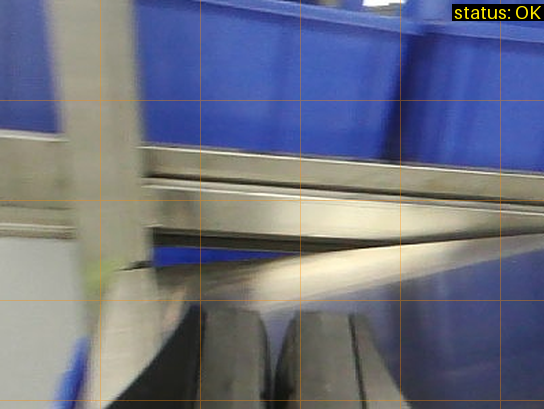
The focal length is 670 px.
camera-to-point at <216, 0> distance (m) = 0.69
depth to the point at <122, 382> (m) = 0.64
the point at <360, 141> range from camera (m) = 0.75
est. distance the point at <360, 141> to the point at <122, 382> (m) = 0.36
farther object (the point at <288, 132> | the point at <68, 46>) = point at <288, 132>
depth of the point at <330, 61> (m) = 0.72
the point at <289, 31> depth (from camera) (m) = 0.71
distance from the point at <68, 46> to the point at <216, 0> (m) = 0.20
